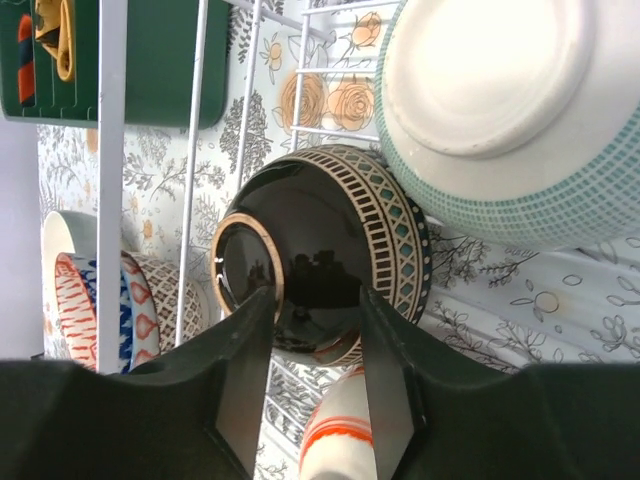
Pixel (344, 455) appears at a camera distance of 15.8 cm.
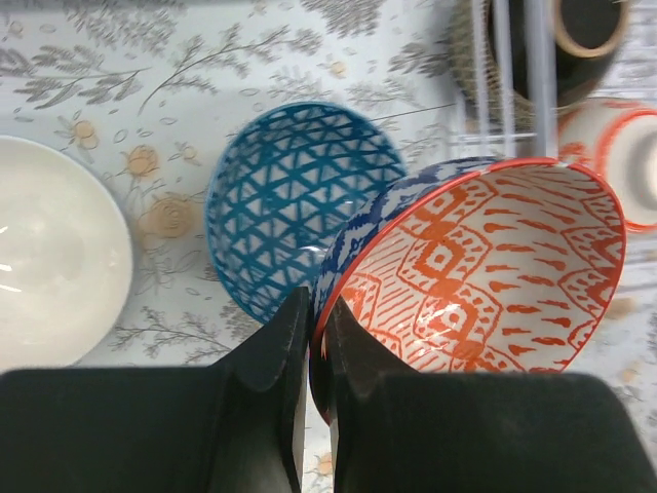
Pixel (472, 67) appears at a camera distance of 25.5 cm.
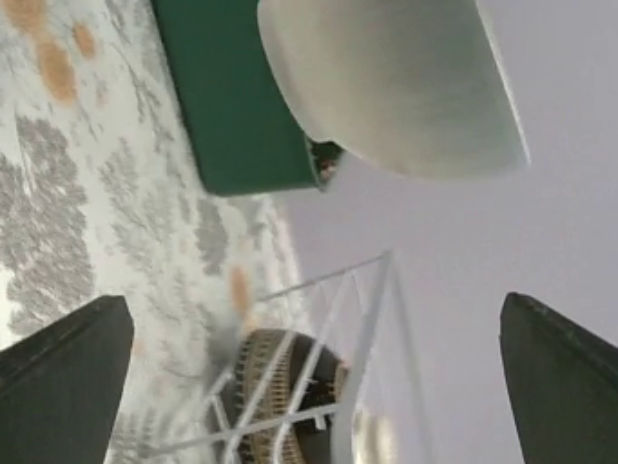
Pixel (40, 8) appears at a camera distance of 34.2 cm.
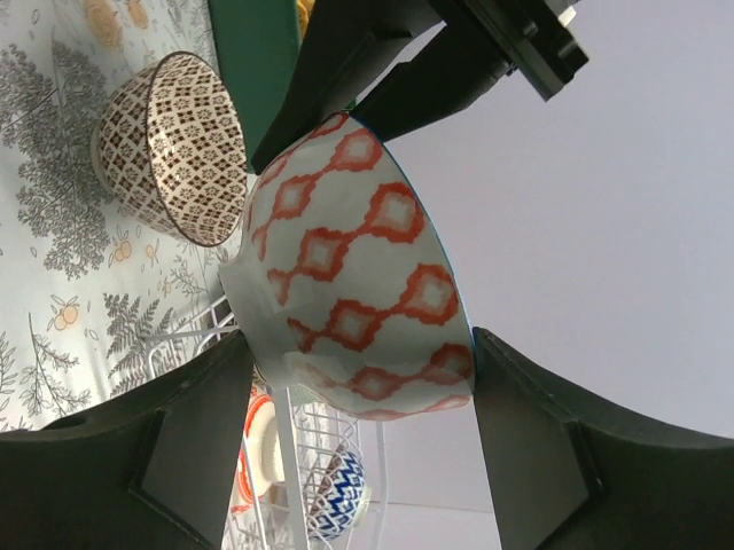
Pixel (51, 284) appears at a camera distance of 24.1 cm.
